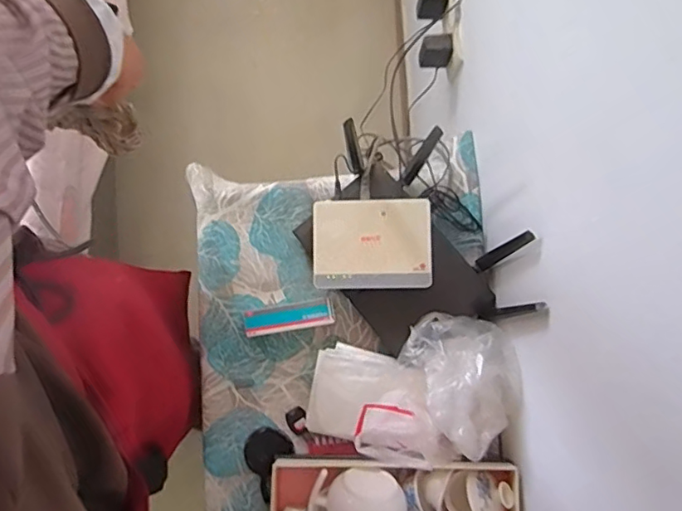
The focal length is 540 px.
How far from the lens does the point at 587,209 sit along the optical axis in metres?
1.404

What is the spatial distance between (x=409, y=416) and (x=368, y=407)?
0.163ft

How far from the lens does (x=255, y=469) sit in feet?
2.201

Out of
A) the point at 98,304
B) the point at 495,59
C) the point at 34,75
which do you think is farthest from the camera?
the point at 495,59

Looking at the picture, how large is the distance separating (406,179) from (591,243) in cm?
82.8

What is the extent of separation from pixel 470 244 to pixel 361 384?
23.5cm

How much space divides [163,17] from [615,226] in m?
1.294

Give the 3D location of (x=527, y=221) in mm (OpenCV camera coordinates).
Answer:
(504, -91, 1469)

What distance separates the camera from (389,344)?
691mm

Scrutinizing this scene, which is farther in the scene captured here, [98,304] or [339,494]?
[339,494]

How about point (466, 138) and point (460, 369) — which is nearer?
point (460, 369)

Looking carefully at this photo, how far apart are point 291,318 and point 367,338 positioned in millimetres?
102

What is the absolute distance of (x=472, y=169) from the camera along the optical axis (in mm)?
740

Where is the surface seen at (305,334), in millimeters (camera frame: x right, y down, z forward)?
(-46, 102, 702)

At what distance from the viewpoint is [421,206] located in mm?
651

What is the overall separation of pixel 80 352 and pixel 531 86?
5.572 feet

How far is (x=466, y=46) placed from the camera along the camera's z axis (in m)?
1.972

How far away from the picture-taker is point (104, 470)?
0.320 m

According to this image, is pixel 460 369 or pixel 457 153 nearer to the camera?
pixel 460 369

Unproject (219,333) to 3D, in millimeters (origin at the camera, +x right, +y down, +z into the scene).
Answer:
(-156, 100, 697)

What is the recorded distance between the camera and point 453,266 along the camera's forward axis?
680 mm

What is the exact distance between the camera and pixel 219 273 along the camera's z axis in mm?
706

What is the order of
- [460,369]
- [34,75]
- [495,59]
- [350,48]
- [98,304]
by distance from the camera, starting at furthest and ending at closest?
[495,59] > [350,48] > [460,369] > [98,304] > [34,75]
